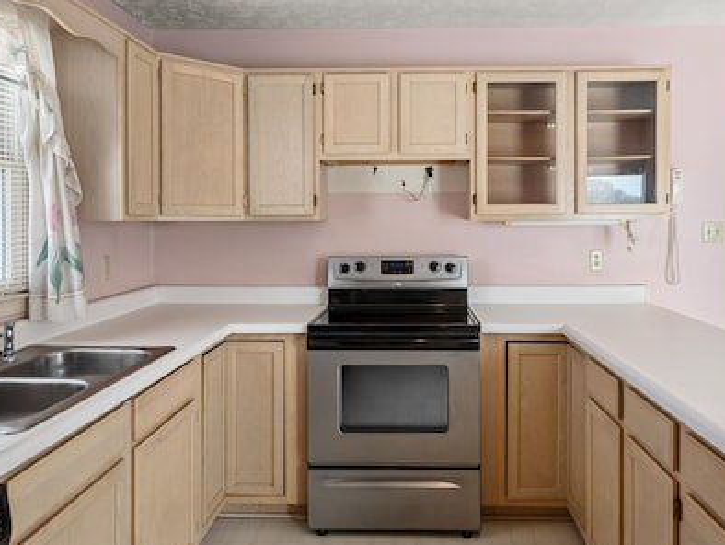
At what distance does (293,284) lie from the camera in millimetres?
3023

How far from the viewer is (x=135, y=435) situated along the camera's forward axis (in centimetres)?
168

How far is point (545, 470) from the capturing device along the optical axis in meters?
2.40

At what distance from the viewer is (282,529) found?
2.50 m

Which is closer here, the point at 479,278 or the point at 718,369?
the point at 718,369

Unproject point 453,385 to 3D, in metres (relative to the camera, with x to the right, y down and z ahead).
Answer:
(0.38, 0.46, 2.31)

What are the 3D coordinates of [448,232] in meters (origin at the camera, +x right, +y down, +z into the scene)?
(0.47, -0.22, 2.92)

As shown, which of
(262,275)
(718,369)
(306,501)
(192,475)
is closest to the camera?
(718,369)

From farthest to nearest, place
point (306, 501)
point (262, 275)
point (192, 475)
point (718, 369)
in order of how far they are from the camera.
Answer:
1. point (262, 275)
2. point (306, 501)
3. point (192, 475)
4. point (718, 369)

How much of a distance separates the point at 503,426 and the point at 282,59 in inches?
84.8

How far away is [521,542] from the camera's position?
234 centimetres

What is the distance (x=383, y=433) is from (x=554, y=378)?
0.77 meters

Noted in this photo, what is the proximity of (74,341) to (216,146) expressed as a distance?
1034mm

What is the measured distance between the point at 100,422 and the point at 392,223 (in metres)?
1.80

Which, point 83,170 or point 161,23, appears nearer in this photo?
point 83,170

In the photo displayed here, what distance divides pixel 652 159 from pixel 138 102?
92.4 inches

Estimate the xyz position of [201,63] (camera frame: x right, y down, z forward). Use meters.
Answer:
(-0.75, -0.99, 2.52)

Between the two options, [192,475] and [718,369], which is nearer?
[718,369]

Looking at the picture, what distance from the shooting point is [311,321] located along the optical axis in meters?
2.43

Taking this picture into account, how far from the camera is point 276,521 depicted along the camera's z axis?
2554 mm

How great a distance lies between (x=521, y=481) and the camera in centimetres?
241

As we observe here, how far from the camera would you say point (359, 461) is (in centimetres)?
237

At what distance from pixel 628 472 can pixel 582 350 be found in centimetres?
52
